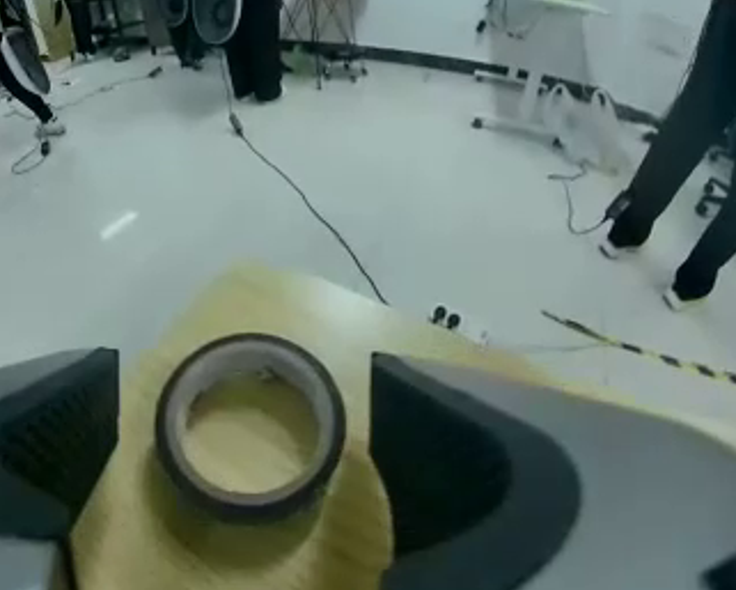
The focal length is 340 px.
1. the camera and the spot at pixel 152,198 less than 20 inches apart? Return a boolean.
false
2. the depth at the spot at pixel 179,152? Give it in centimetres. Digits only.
147.8
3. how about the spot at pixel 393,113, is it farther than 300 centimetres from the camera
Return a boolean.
false
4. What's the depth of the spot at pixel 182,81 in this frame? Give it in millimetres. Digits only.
2124
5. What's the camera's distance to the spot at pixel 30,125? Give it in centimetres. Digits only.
149.2
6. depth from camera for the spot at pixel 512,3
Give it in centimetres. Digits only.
191.5
